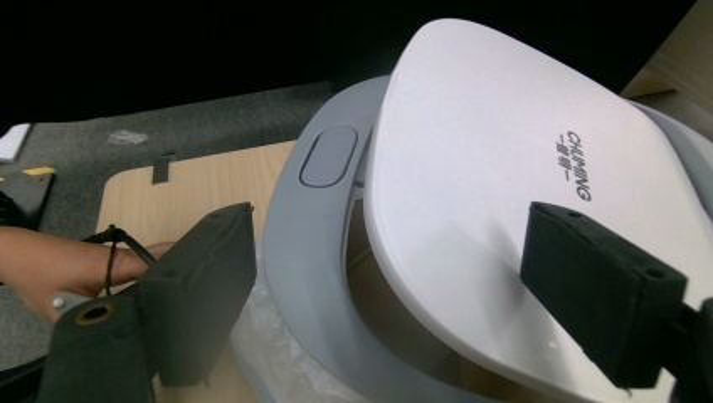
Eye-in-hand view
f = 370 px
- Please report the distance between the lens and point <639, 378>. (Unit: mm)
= 67
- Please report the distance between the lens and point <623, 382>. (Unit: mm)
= 68
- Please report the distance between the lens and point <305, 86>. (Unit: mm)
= 1721
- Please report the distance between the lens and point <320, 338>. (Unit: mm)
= 122
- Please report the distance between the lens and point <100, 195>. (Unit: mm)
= 1330
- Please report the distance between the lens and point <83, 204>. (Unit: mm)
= 1305
